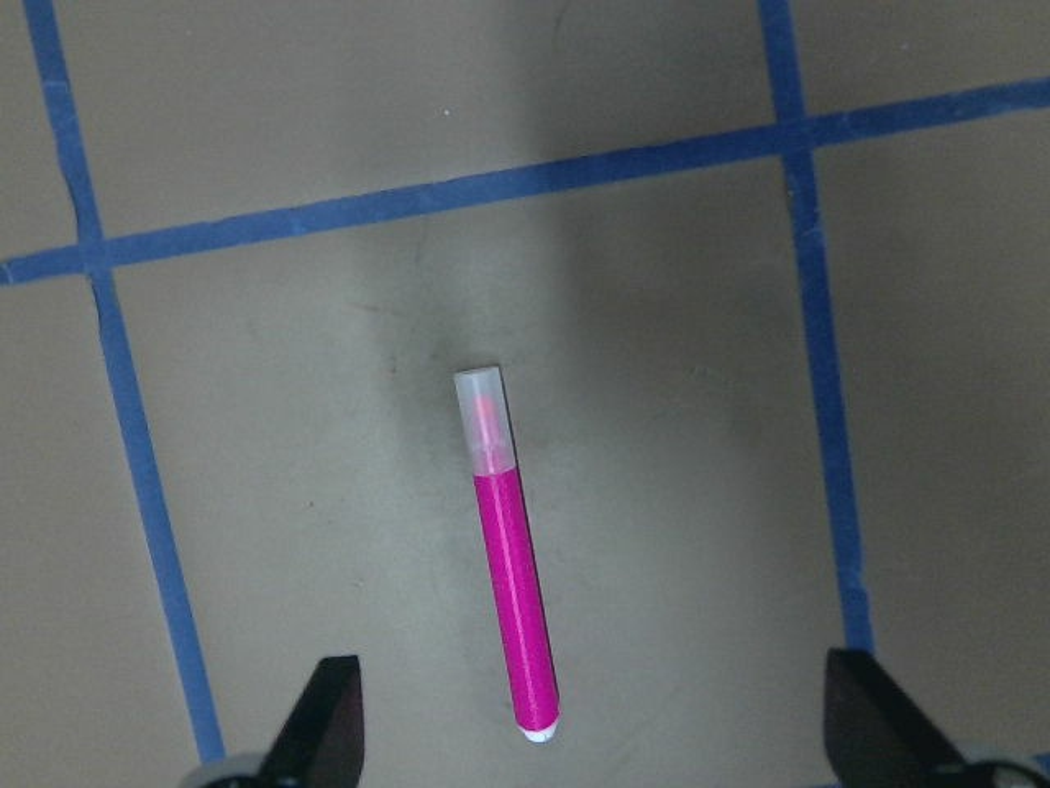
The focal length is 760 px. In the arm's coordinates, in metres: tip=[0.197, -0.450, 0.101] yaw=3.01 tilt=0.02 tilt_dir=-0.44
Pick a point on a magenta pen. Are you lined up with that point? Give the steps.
Magenta pen: at (479, 386)
Spot straight below the gripper: (571, 524)
Offset right in the image ≈ -0.030 m
Offset up in the image ≈ 0.051 m
Image right, in the arm's axes = (cos(yaw), sin(yaw)) = (cos(3.01), sin(3.01)) = (-0.991, 0.131)
Image up, in the arm's axes = (-sin(yaw), cos(yaw)) = (-0.131, -0.991)
Move = offset right × image right + offset up × image up = -0.030 × (-0.991, 0.131) + 0.051 × (-0.131, -0.991) = (0.023, -0.054) m
New position = tip + move = (0.197, -0.450) + (0.023, -0.054) = (0.220, -0.504) m
Length of the move = √(0.023² + (-0.054)²) = 0.059 m
Lined up (within 0.02 m)? 0.059 ≥ 0.02, so no
